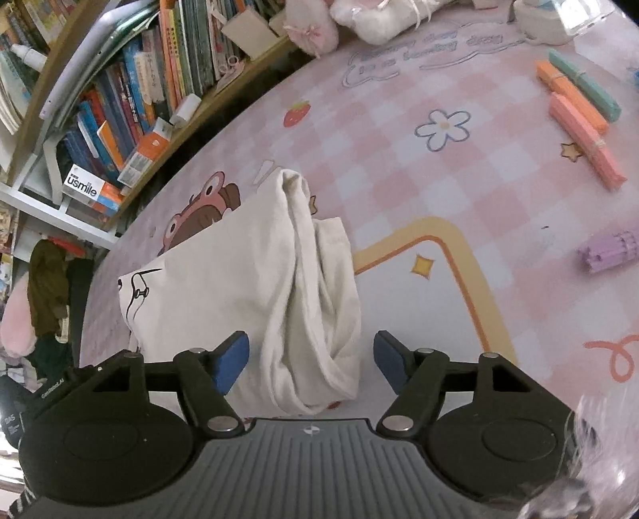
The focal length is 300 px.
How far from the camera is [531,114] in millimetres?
141

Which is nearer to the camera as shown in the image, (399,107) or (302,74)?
(399,107)

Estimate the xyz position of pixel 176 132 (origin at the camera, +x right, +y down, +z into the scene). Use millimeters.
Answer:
(-233, -236, 445)

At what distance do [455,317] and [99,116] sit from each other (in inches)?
24.72

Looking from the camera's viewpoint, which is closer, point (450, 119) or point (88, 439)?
point (88, 439)

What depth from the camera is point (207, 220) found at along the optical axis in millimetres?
332

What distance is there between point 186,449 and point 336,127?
0.264 m

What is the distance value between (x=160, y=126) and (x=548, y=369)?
0.593 m

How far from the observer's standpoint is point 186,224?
1.198 feet

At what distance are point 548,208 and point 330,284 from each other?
0.133 meters

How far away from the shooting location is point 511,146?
147mm

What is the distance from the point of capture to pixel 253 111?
36.8cm

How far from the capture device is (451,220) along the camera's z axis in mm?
160

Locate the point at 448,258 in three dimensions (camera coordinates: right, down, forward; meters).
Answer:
(0.077, -0.006, 0.155)

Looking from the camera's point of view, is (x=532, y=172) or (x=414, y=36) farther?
(x=414, y=36)

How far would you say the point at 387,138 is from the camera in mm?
211

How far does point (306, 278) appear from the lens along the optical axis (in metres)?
0.153

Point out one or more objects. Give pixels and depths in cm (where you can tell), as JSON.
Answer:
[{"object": "cream garment", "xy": [240, 287]}, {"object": "pink checked mat", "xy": [459, 191], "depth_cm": 16.2}]
